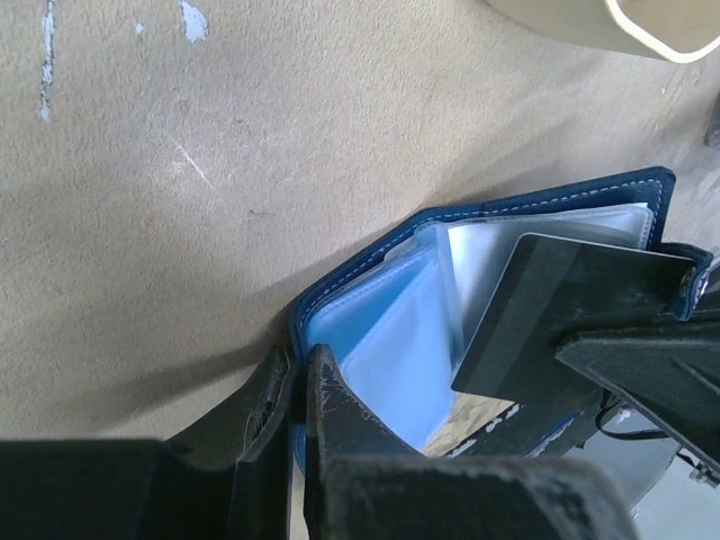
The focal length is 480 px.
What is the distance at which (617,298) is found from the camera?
0.553 ft

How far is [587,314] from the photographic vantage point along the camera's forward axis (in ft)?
0.569

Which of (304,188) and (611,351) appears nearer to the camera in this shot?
(304,188)

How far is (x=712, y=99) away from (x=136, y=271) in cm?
30.7

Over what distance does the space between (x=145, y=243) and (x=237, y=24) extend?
0.172 feet

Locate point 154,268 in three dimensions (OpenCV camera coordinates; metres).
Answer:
(-0.050, 0.000, 0.113)

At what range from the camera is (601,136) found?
0.217m

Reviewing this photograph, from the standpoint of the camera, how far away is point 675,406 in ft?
0.598

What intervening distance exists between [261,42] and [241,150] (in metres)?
0.024

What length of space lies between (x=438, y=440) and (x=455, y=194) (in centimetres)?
14.9

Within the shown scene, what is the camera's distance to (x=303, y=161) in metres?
0.127

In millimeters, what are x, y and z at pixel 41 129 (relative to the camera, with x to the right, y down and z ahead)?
(-60, -26, 86)

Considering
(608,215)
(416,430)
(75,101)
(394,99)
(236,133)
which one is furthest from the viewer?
(416,430)

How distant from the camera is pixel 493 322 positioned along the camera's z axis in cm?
18.0

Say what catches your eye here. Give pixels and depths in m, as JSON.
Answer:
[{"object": "thin black card", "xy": [565, 302], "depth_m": 0.172}, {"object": "navy-blue folding card holder", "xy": [385, 338], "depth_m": 0.162}]

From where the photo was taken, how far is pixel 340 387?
0.105m

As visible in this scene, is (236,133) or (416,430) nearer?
(236,133)

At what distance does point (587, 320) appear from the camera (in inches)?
6.88
